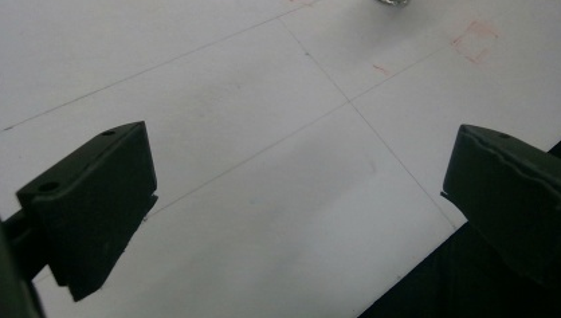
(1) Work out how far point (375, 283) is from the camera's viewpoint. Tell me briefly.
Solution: 159 millimetres, roughly.
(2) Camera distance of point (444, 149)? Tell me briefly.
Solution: Approximately 199 millimetres.
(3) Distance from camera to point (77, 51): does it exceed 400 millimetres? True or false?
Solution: False
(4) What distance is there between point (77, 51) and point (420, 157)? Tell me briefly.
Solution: Around 244 millimetres.
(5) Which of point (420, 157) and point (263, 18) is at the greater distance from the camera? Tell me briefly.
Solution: The more distant is point (263, 18).
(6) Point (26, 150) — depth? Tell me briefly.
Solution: I'd estimate 167 millimetres.
